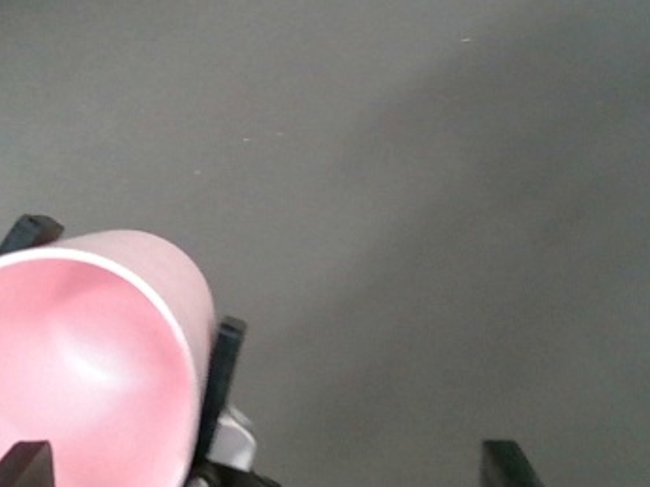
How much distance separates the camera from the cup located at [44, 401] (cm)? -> Around 22.4 centimeters
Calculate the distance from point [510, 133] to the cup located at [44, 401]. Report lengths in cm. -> Around 37.7 centimeters
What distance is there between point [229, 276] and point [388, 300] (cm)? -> Around 11.9 centimeters
